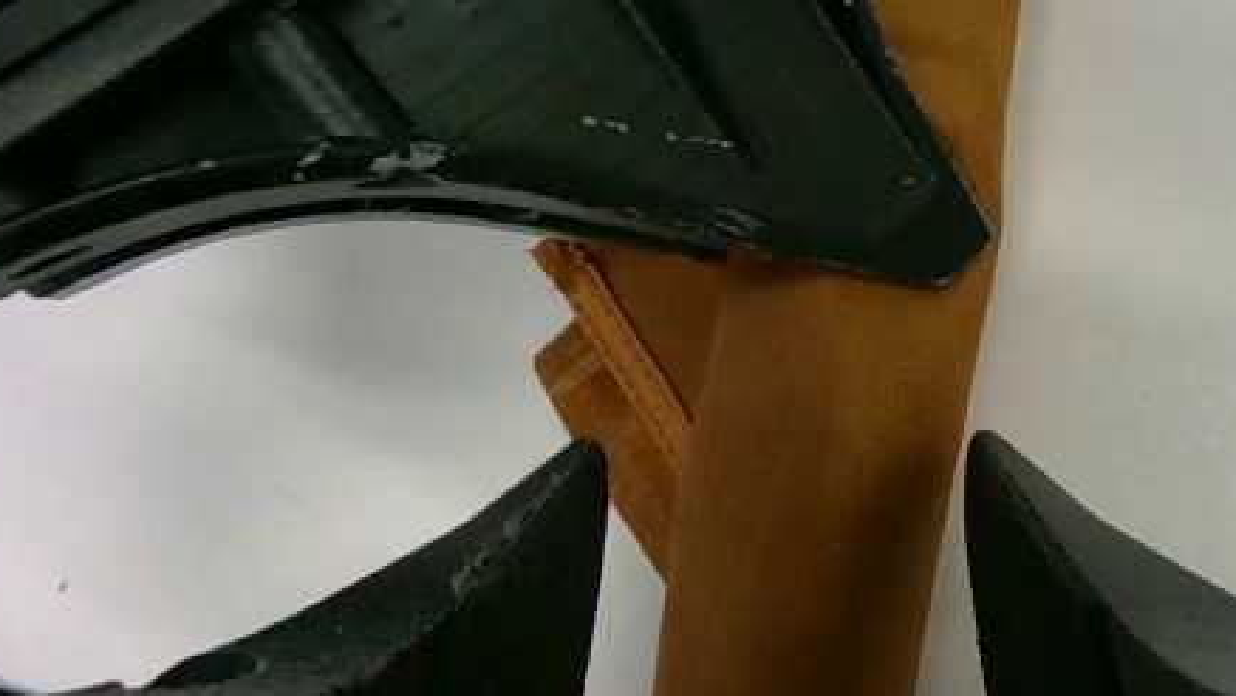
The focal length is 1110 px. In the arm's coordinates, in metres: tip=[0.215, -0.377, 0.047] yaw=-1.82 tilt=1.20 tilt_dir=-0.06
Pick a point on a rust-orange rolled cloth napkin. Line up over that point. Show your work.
Rust-orange rolled cloth napkin: pixel (815, 598)
Where the gripper would land: (784, 463)
Offset right in the image ≈ 0.003 m
Offset up in the image ≈ -0.018 m
Image right, in the arm's axes = (cos(yaw), sin(yaw)) = (cos(-1.82), sin(-1.82)) = (-0.247, -0.969)
Image up, in the arm's axes = (-sin(yaw), cos(yaw)) = (0.969, -0.247)
Move = offset right × image right + offset up × image up = 0.003 × (-0.247, -0.969) + (-0.018) × (0.969, -0.247) = (-0.018, 0.002) m
New position = tip + move = (0.215, -0.377) + (-0.018, 0.002) = (0.197, -0.375) m
Length of the move = √((-0.018)² + 0.002²) = 0.018 m
Lined up before the move (within 0.02 m)? 0.018 < 0.02, so yes
